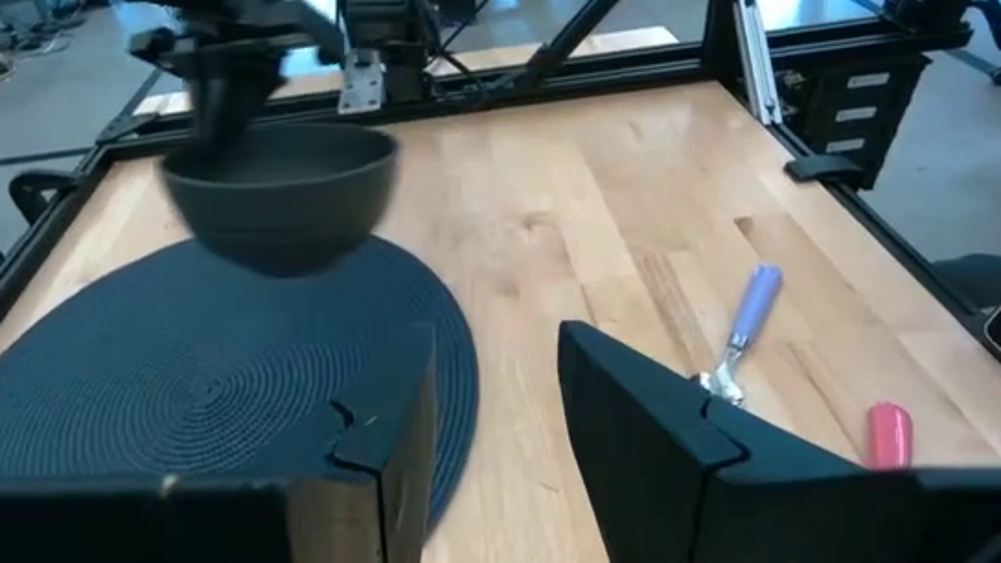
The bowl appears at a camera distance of 309 mm.
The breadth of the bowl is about 119 mm.
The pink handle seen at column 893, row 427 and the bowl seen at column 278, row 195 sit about 355 mm from each other.
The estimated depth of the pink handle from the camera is 323 mm.
